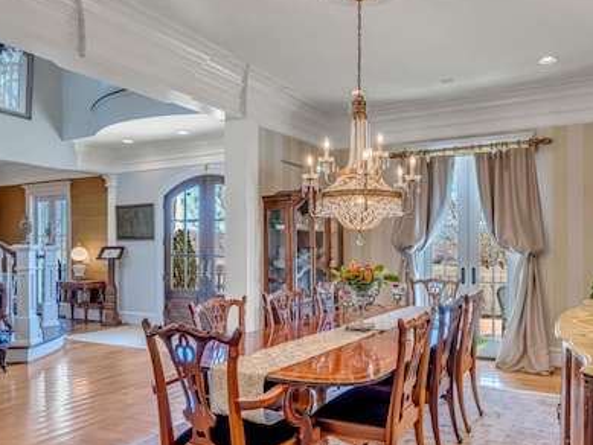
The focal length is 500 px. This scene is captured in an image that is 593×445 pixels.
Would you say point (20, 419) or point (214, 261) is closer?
point (20, 419)

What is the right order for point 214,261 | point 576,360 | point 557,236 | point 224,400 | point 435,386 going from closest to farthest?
point 576,360, point 224,400, point 435,386, point 557,236, point 214,261

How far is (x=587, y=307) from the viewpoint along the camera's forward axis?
261 cm

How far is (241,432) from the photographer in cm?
194

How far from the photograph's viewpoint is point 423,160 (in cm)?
562

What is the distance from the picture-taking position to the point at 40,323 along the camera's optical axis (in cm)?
646

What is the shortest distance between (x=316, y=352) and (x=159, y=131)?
5503 mm

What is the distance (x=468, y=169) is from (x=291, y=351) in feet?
12.2

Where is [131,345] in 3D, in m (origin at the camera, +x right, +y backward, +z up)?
(-2.06, -6.65, -1.58)

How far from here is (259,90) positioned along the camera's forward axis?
16.4ft

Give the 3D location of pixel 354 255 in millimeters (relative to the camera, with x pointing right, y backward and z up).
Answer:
(727, -6048, -405)

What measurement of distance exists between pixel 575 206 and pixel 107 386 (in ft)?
15.8

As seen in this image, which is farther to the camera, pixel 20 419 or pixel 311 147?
pixel 311 147

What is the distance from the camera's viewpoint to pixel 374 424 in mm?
2321

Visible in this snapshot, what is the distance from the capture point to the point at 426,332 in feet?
7.83

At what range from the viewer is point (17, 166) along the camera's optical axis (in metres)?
9.87

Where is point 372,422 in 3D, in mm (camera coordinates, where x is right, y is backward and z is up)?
(371, -2334, -969)

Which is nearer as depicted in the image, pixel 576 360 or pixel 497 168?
pixel 576 360

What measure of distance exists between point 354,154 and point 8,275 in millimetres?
5032

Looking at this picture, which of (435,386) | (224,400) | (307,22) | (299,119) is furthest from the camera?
(299,119)

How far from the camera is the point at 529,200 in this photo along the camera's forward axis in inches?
192

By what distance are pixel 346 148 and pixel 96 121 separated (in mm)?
3560

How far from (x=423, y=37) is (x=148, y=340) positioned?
297cm
